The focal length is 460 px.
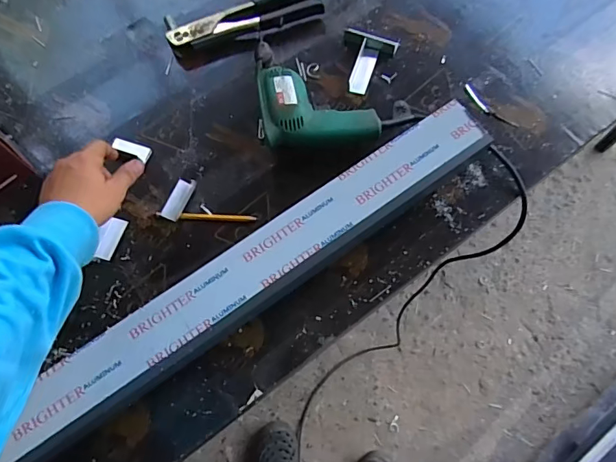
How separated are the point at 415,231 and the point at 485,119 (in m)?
0.207

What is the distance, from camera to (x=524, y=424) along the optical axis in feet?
4.014

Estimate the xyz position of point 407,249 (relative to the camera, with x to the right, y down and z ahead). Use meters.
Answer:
(0.131, 0.024, 0.605)

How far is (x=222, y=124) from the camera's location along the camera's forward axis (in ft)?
2.200

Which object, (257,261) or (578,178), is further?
(578,178)

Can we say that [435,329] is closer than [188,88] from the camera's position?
No

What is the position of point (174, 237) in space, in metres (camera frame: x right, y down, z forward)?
(-0.180, 0.008, 0.619)

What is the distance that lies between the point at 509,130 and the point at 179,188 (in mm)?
474

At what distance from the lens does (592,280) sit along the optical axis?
1.358 meters

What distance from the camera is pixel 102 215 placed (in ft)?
1.583

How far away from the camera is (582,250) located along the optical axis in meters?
1.395

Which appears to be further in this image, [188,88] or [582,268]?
[582,268]

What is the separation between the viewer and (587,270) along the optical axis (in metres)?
1.372

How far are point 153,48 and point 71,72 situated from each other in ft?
0.433

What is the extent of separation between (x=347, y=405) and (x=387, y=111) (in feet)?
2.883

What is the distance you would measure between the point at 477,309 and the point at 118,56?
112.6 cm

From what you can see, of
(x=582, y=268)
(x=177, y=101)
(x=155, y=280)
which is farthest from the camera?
(x=582, y=268)

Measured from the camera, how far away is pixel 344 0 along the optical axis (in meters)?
0.749

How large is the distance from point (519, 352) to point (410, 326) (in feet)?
1.018

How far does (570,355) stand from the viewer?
4.199ft

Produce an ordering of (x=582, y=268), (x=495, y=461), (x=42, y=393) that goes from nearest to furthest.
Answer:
(x=42, y=393) < (x=495, y=461) < (x=582, y=268)

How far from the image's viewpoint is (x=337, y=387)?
1281 mm

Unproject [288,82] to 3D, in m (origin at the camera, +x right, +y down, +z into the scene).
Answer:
(-0.027, -0.202, 0.626)
